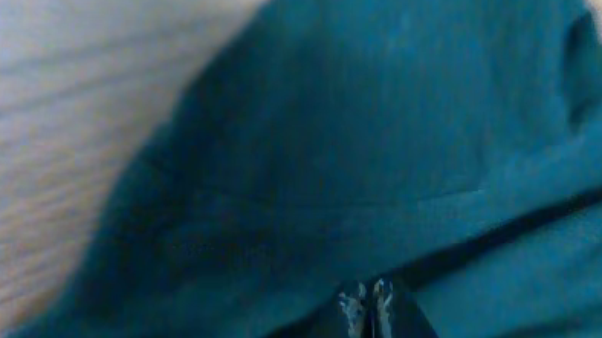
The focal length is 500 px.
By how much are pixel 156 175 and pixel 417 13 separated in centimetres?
11.0

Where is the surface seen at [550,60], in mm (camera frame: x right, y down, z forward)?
(95, -41, 176)

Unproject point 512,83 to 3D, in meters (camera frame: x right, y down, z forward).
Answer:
(0.079, -0.032, 0.175)

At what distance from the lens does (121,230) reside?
171mm

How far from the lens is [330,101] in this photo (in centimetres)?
17.6

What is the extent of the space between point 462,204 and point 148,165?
4.21 inches

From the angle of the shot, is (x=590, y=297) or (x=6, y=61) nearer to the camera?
(x=590, y=297)

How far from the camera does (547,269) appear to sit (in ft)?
0.54

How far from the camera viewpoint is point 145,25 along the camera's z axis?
0.599 feet

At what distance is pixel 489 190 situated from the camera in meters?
0.17

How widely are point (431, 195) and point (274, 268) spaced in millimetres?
58

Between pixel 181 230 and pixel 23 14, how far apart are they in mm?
95

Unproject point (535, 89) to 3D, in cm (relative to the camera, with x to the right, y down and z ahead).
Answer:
(8.8, -2.9, 17.4)

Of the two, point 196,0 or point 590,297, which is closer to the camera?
point 590,297

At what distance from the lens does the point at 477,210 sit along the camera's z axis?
16.8cm

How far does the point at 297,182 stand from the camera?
17.2 cm

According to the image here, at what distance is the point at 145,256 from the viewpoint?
16.9 cm

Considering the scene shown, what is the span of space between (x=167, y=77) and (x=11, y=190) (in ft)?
0.20

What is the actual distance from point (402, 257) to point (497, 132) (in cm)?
5.7

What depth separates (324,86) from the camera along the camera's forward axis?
0.581 feet
